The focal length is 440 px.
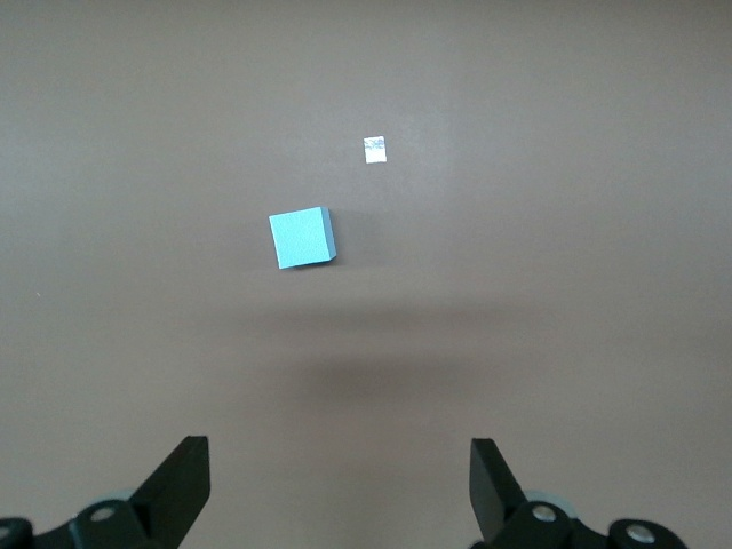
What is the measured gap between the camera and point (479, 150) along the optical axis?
20.49 inches

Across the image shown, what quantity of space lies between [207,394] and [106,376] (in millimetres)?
138

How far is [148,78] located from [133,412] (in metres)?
0.428

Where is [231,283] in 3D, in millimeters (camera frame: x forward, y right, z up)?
(559, -174, -5)

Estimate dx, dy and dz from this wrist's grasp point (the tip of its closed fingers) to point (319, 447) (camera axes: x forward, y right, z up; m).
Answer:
(0.425, -0.056, -0.162)

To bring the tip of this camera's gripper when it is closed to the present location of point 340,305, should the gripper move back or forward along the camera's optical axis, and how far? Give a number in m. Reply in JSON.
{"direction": "forward", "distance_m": 0.393}

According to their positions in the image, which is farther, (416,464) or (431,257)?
(416,464)

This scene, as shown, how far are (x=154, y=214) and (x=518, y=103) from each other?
0.458 m

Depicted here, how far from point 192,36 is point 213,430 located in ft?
1.620

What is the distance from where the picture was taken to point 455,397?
0.570 m

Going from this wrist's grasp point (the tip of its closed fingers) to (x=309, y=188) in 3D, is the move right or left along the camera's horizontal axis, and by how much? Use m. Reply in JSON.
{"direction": "left", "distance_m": 0.062}

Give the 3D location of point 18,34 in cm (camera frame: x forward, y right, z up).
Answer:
(52.2, -41.4, 28.9)

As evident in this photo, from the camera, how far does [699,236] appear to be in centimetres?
52.5

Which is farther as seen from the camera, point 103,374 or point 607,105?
point 103,374

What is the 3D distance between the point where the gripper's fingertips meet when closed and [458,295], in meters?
0.405

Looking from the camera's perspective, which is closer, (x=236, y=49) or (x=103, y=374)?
(x=236, y=49)

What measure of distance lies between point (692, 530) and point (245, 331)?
0.646m

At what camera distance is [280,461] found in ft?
1.952

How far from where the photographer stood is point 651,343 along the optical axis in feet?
1.798

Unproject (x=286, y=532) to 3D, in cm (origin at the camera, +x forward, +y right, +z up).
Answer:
(61.2, -11.6, -35.2)

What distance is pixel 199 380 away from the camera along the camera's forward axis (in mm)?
582

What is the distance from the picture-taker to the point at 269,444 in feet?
1.942

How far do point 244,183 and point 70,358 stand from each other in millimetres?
334

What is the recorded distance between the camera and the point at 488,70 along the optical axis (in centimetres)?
50.6

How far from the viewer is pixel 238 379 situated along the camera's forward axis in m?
0.579
